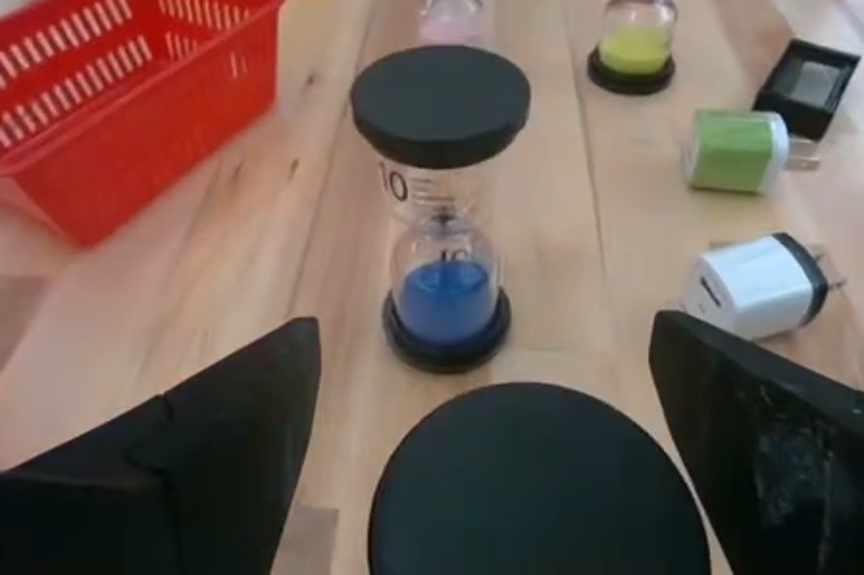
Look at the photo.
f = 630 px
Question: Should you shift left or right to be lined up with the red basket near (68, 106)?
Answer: Left

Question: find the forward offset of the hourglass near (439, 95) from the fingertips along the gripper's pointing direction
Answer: 2.5 inches

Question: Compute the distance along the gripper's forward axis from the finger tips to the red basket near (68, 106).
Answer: 9.0 inches

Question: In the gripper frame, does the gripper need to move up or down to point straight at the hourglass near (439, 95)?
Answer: Up

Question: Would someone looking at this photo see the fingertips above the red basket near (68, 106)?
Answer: No

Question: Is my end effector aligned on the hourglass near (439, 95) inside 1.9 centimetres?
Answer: No

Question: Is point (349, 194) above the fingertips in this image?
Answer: Yes

